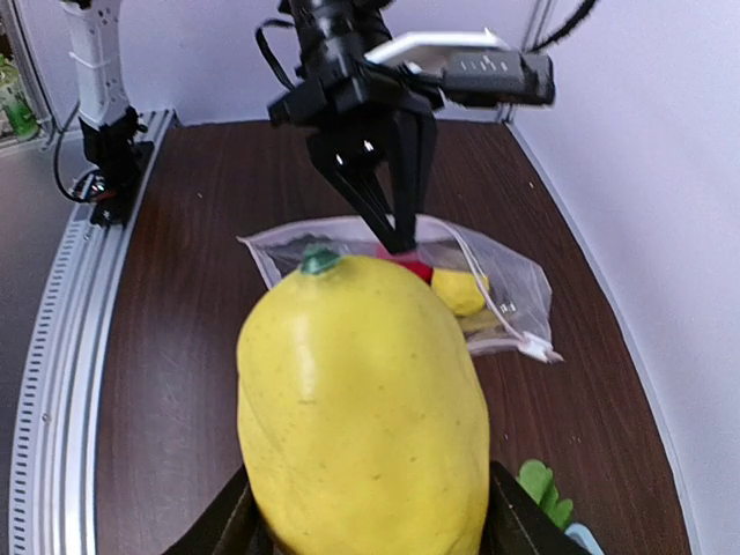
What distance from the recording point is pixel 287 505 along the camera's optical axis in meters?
0.064

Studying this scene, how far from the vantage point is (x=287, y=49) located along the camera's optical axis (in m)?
0.626

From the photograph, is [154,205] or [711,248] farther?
[154,205]

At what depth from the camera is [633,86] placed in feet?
1.507

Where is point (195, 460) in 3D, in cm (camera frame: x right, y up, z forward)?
(-18.5, -19.2, 34.5)

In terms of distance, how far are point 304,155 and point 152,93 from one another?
373mm

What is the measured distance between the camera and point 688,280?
0.409 meters

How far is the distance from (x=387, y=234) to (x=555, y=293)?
39.9 cm

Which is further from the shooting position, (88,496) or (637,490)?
(637,490)

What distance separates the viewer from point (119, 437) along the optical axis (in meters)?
0.340

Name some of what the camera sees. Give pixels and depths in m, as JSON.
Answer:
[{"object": "large yellow fruit", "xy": [365, 405], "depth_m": 0.058}]

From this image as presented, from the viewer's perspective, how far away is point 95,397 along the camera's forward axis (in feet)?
1.177

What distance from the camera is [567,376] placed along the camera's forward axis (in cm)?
45.4

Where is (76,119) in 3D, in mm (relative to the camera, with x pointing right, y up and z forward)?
(-616, 320, 602)

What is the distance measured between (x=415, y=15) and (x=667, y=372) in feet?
2.411

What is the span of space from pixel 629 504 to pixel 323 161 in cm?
50.9

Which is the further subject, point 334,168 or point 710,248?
point 710,248

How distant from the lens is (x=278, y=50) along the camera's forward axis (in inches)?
24.53
